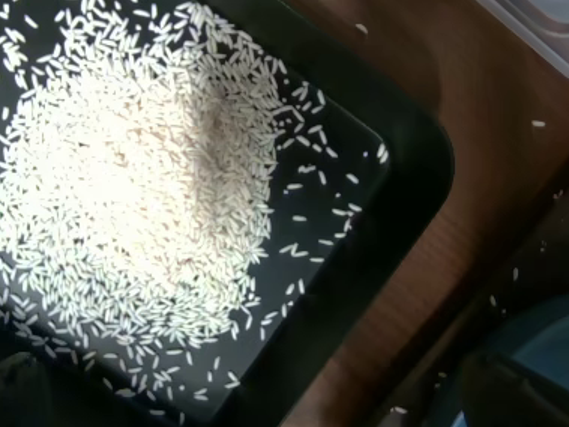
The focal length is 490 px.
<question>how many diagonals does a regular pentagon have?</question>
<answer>a regular pentagon has five diagonals.</answer>
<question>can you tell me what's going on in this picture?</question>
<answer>a black tray with a brightly lit pile of white rice-like grains sits on a brown surface, with a few stray grains around it and something blue at the lower right.</answer>
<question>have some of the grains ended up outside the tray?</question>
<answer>yes, a few are scattered outside it.</answer>
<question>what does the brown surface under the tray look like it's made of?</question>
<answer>it looks like dark brown wood or a wood-look material.</answer>
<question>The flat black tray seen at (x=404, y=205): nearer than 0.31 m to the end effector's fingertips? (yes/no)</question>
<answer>Yes</answer>
